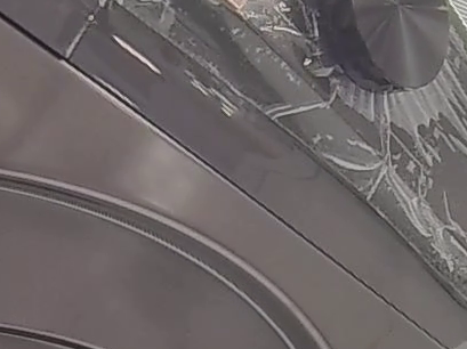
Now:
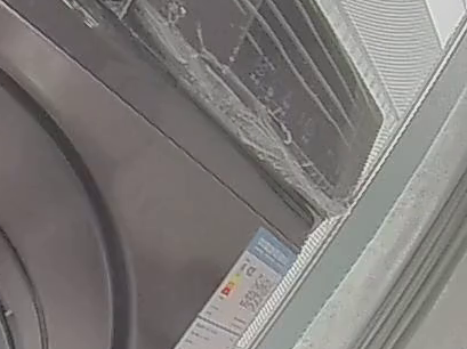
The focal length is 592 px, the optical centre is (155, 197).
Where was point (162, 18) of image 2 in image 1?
[412, 193]
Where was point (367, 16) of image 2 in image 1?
out of view
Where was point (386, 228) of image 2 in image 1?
out of view
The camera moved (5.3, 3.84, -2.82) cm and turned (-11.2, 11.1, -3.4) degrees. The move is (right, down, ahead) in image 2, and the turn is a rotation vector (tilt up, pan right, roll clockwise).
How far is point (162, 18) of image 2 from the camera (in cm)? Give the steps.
Match in image 1: (412, 193)
Lens distortion: too large to triangulate
Depth ≈ 25.9 cm
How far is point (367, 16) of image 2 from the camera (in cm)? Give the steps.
Match in image 1: out of view, so can't triangulate
Depth ≈ 171.6 cm
